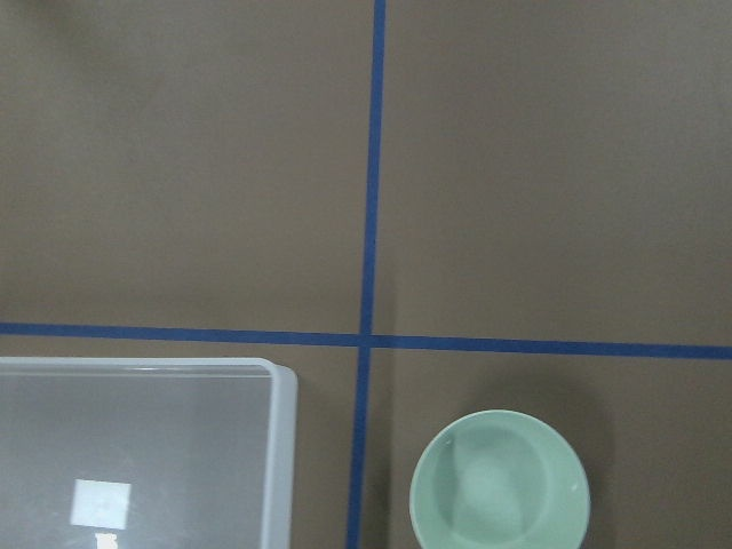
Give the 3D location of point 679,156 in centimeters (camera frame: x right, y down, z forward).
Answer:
(25.2, -9.8, 42.6)

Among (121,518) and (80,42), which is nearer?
(121,518)

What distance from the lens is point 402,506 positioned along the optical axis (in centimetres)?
40.6

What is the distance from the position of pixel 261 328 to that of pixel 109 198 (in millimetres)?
176

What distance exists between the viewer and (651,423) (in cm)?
40.1

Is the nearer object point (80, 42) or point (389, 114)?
point (389, 114)

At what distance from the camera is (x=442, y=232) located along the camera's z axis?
43.2 centimetres

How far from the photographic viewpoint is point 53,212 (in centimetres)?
45.8

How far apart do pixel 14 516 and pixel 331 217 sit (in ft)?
1.146

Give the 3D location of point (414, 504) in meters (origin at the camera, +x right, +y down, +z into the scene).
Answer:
(0.033, 0.156, 0.366)

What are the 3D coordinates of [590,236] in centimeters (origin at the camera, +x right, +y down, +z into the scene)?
(17.8, -3.3, 42.3)

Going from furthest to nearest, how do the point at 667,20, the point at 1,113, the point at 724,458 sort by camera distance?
the point at 1,113
the point at 667,20
the point at 724,458

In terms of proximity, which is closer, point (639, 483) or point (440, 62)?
point (639, 483)

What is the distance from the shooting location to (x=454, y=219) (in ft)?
1.419

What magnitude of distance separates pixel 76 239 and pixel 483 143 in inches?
13.89

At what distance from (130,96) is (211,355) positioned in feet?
0.785

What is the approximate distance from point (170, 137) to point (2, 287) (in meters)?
0.191

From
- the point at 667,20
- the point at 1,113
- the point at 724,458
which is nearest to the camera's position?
the point at 724,458

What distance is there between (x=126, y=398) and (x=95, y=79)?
0.924 feet

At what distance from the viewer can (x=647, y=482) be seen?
1.298 ft

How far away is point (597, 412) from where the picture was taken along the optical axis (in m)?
0.405

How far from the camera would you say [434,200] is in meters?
0.436

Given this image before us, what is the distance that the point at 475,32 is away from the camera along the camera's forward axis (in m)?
0.453
